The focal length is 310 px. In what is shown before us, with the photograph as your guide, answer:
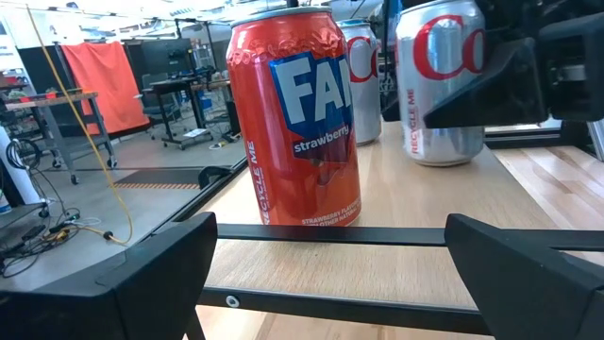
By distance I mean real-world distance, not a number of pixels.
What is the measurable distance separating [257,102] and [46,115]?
15.278 feet

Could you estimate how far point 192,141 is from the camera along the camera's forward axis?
4789 millimetres

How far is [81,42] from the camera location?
488.9 centimetres

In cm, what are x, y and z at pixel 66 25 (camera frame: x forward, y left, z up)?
(475.3, 374.4, 232.4)

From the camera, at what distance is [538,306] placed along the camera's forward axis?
2.77 inches

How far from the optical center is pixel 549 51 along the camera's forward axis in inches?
7.45

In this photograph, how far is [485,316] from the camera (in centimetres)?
8.8

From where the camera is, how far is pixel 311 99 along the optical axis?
0.173 metres

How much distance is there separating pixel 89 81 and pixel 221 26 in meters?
2.311

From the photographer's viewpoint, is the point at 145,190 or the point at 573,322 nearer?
the point at 573,322

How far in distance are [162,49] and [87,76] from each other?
153.7 cm

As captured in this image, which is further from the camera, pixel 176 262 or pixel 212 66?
pixel 212 66

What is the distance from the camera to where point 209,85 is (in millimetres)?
4841

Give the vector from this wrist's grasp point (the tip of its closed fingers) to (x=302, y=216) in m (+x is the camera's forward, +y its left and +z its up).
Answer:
(0.086, 0.011, -0.009)

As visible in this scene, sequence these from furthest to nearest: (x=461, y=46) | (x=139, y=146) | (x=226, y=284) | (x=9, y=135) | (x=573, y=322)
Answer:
(x=139, y=146) > (x=9, y=135) > (x=461, y=46) > (x=226, y=284) > (x=573, y=322)

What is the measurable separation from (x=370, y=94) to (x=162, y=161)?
13.992ft

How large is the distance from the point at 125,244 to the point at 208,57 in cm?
384.5

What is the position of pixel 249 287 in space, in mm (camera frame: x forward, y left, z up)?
(151, 27, -57)

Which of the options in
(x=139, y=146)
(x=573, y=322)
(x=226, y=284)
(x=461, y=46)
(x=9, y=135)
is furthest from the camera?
(x=139, y=146)

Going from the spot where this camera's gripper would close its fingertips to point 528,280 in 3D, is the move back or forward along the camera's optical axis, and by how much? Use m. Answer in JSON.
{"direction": "back", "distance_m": 0.037}

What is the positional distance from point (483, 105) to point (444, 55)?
0.045 metres

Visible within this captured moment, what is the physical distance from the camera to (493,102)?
0.684 ft

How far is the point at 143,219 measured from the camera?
2.654 meters

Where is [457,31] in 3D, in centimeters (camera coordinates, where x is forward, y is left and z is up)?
(21.3, -10.8, 9.9)

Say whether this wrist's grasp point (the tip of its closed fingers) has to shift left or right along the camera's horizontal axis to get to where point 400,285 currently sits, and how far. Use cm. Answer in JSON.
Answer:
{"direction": "right", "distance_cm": 3.2}

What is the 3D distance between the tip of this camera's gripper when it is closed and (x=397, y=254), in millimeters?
60

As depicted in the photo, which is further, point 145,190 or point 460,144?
point 145,190
